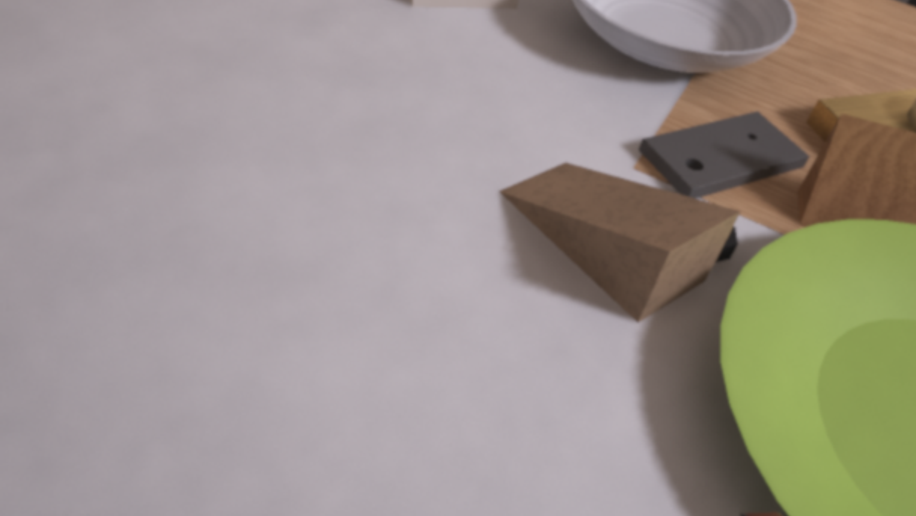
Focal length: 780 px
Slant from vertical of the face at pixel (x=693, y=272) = 0°
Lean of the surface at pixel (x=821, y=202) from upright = 29°
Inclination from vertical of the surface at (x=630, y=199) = 65°
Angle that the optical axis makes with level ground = 46°
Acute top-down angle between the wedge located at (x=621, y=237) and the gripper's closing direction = 53°
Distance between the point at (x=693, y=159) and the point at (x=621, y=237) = 10.5 centimetres
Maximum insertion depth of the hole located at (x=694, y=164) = 0.5 centimetres
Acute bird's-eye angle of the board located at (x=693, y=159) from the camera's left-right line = 27°
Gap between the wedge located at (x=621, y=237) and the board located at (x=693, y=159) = 3.4 centimetres
